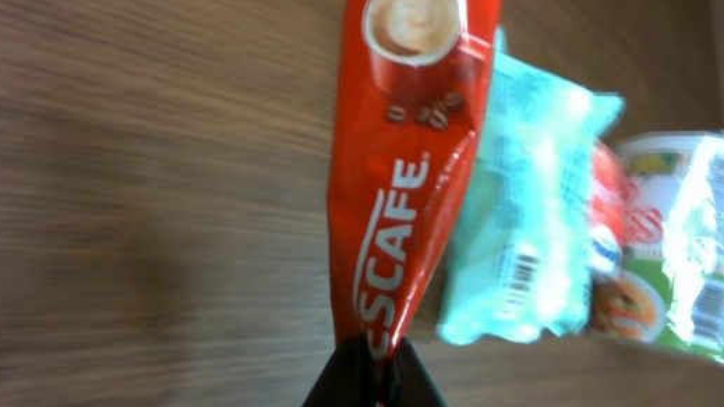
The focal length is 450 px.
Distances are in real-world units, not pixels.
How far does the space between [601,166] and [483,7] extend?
181 millimetres

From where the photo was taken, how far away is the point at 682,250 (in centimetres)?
22.4

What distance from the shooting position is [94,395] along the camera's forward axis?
10.7cm

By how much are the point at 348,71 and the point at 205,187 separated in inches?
2.79

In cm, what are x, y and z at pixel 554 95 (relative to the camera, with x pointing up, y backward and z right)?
(4.4, -18.1, 7.9)

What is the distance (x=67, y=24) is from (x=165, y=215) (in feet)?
0.170

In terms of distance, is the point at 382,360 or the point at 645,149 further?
the point at 645,149

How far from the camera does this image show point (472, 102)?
7.3cm

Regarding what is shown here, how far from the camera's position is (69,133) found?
0.108 metres

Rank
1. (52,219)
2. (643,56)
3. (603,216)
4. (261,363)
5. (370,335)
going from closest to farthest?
(370,335)
(52,219)
(261,363)
(603,216)
(643,56)

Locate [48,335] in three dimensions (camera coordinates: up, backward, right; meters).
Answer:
(-0.029, -0.103, -0.070)

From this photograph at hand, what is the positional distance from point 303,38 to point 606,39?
27.7 cm

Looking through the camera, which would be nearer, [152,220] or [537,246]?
[152,220]

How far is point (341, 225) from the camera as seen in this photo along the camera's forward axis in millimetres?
78

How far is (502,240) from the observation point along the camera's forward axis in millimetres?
170

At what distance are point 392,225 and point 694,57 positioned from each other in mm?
587

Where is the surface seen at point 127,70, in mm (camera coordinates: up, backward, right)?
(35, -118, -61)

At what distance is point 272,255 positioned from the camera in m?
0.139

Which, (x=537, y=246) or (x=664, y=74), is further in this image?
(x=664, y=74)

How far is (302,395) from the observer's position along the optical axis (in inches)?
5.55

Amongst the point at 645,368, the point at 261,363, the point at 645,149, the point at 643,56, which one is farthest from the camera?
the point at 643,56

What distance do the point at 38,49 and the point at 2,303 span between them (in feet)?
0.189

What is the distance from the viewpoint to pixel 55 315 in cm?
10.4
